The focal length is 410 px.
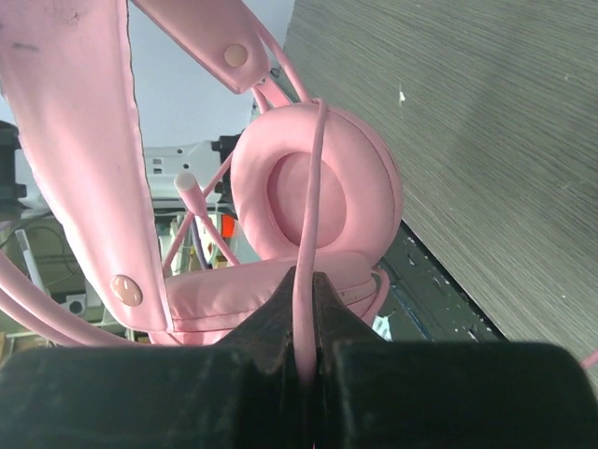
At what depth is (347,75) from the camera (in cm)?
49.3

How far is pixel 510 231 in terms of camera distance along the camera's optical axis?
295 mm

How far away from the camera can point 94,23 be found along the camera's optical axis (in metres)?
0.107

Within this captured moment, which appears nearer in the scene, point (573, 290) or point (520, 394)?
point (520, 394)

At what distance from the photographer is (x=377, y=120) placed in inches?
17.33

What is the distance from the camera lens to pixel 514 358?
0.108ft

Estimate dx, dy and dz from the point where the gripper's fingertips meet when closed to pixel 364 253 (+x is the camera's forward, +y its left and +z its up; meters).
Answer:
(0.044, -0.029, 0.006)

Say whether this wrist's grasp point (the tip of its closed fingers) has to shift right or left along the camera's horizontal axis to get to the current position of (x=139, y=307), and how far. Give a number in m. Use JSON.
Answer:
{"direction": "left", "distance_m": 0.056}

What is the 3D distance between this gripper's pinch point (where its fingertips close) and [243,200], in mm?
105

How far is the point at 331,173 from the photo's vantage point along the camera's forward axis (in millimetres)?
201

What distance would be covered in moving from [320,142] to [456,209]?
0.200m

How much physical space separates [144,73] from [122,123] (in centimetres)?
64.0

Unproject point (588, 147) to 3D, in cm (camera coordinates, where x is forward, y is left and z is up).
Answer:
(24.4, -18.1, 4.8)

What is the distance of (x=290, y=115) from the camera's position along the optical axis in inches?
8.23

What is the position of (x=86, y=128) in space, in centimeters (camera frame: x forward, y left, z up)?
(11.5, 5.9, 2.7)

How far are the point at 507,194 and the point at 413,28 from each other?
0.193 metres

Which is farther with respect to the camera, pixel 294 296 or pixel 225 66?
pixel 225 66

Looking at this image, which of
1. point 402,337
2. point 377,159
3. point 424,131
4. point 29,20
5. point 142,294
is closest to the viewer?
point 29,20

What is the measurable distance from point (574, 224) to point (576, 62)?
104 mm

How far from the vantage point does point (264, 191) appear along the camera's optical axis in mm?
241

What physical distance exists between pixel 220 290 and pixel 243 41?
0.441 feet

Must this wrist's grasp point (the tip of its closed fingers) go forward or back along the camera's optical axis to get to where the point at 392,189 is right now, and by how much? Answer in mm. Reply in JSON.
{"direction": "forward", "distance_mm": 43}

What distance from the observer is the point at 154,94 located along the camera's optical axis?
70.5cm

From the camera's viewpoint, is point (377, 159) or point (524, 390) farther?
point (377, 159)

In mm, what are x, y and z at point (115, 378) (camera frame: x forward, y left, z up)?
(33, 15, -12)

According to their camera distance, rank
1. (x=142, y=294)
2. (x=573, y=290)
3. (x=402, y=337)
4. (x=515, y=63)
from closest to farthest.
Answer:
(x=142, y=294) → (x=573, y=290) → (x=515, y=63) → (x=402, y=337)

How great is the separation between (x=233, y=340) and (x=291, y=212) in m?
0.160
